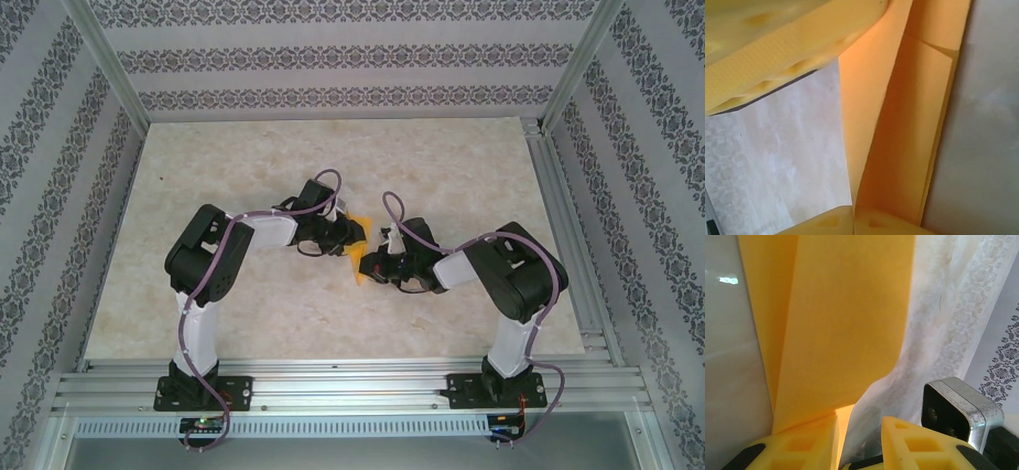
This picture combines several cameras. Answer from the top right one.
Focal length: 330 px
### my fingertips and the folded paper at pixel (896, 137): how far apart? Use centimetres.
about 3.0 centimetres

